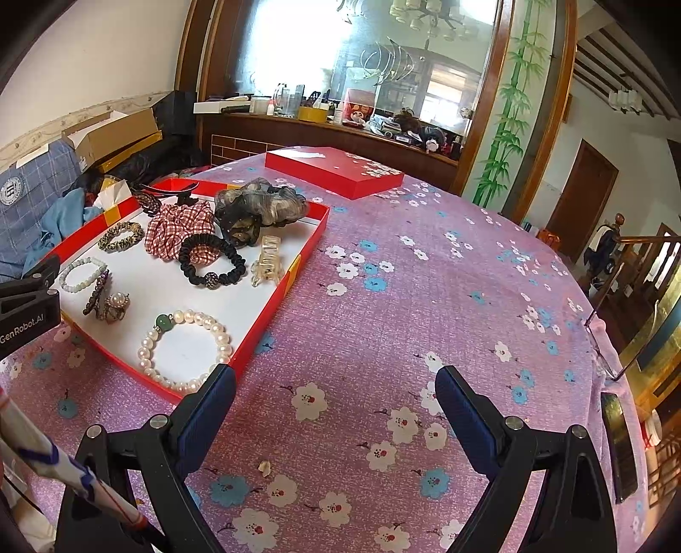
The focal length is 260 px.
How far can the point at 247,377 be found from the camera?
0.158 m

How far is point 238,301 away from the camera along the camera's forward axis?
20.0 cm

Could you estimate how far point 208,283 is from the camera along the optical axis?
19.5 cm

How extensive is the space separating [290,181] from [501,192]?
851 mm

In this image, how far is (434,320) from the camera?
240 mm

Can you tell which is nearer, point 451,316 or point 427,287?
point 451,316

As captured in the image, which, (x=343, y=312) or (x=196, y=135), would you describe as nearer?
(x=343, y=312)

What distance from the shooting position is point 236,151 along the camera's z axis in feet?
3.189

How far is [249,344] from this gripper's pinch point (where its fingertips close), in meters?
0.063

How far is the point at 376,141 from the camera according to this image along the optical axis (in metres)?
0.758

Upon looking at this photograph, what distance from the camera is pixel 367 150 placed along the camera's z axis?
791mm

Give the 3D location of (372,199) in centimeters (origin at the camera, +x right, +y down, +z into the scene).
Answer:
(6.7, -17.8, 46.5)

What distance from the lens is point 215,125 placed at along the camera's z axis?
95.1 cm

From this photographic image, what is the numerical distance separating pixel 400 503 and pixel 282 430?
84 mm

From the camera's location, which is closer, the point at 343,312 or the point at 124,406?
the point at 124,406

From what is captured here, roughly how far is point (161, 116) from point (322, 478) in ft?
4.946

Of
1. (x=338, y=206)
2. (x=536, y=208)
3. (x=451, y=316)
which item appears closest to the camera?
(x=451, y=316)

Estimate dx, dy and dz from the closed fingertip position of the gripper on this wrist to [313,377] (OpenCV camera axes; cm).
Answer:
(-1.7, 2.0, 4.0)

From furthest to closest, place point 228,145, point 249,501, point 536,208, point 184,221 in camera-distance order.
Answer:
1. point 536,208
2. point 228,145
3. point 184,221
4. point 249,501

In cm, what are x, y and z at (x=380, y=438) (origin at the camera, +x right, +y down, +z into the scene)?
(2.7, 9.0, 14.4)

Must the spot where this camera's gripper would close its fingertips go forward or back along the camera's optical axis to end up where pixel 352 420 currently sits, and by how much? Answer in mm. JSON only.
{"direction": "forward", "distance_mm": 22}

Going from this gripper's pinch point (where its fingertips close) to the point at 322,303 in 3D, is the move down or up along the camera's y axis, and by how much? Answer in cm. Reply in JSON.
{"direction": "up", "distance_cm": 2.8}

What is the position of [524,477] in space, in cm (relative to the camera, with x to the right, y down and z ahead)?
(4.8, 4.7, 4.1)

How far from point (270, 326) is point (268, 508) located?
13.2 cm

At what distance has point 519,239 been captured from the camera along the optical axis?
1.768ft

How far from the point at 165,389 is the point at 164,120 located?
1392 mm

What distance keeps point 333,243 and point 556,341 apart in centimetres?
33.1
